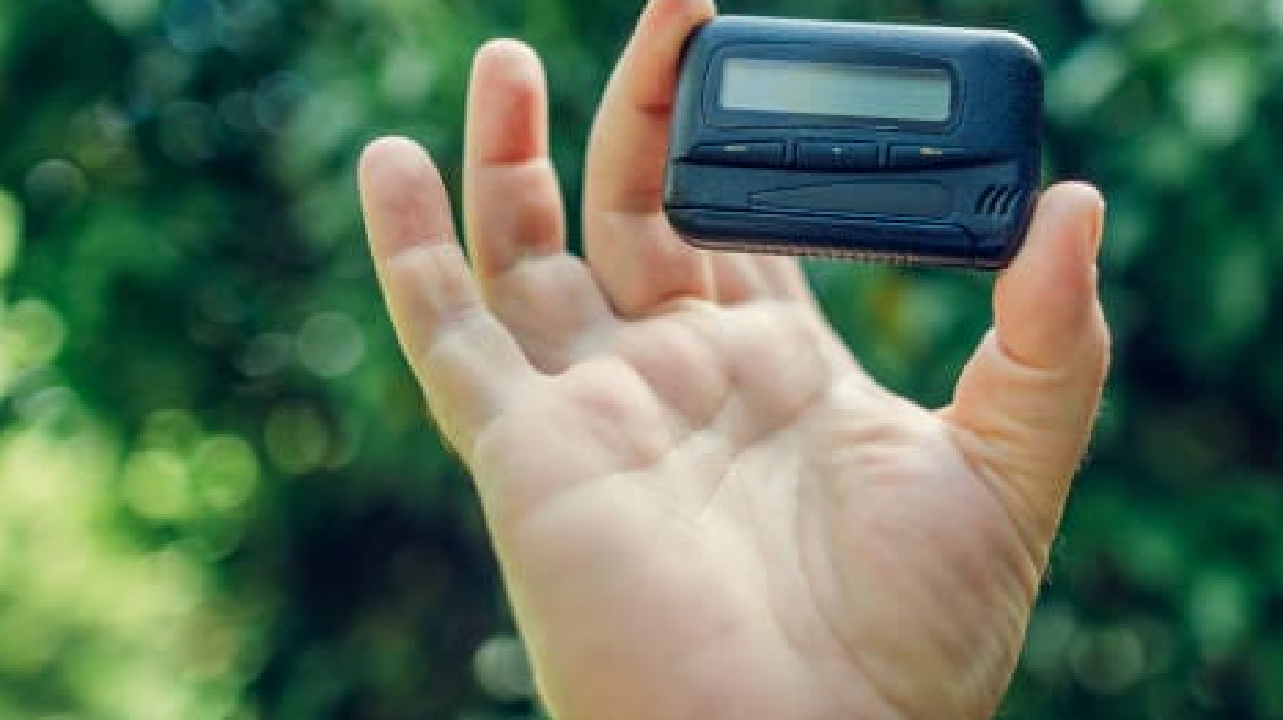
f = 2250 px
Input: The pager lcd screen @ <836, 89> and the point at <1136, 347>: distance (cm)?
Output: About 19.9 cm.
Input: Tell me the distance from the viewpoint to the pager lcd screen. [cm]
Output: I'd estimate 42.8 cm.
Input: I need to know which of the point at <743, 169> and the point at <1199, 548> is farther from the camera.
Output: I think the point at <1199, 548>.
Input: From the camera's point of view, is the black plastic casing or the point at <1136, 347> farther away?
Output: the point at <1136, 347>
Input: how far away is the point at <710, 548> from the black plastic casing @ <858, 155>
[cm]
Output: That's roughly 7.9 cm.
